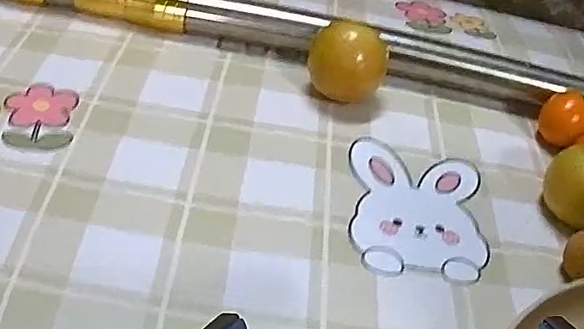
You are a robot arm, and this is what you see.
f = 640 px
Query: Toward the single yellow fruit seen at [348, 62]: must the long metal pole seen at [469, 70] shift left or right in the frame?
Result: left
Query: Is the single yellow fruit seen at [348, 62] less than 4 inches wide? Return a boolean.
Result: true
